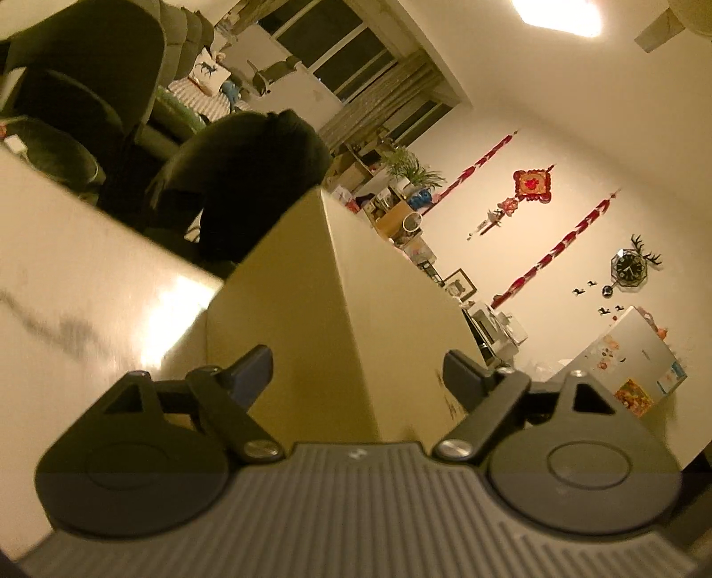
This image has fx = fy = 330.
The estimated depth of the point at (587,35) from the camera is 1.23 m.
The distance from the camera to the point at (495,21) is 2.01 m.
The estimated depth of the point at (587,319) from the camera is 1.73 m.
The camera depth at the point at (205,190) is 0.70 m.
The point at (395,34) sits 3.63 m from the camera.
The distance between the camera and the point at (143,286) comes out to 0.22 m.
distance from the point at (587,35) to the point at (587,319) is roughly 1.80 m
